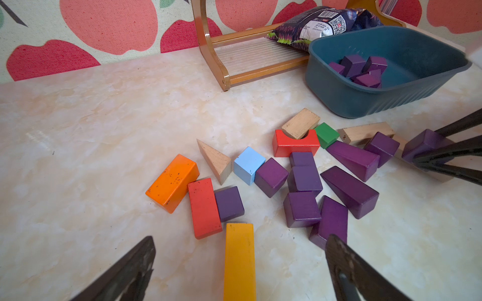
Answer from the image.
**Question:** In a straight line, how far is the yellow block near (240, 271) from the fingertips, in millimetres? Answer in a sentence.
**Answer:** Measured at the fingertips, my distance to the yellow block near (240, 271) is 86 millimetres.

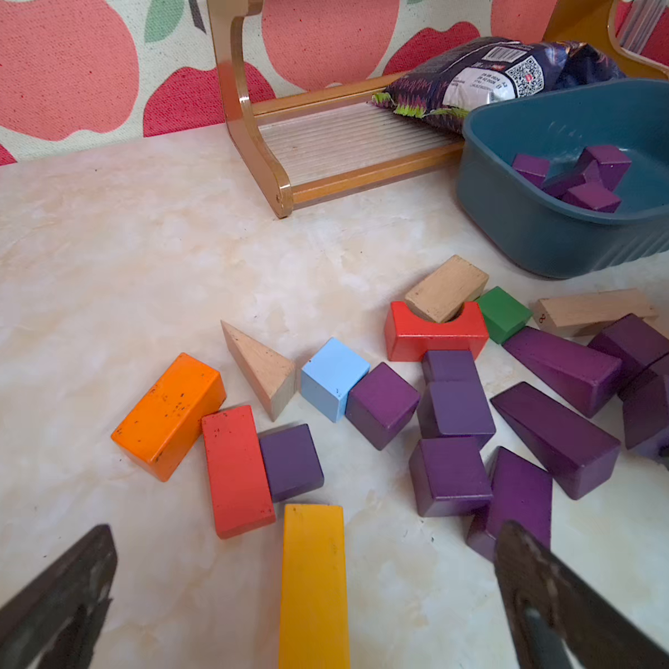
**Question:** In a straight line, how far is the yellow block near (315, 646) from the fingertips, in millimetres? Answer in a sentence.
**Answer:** Measured at the fingertips, my distance to the yellow block near (315, 646) is 92 millimetres.

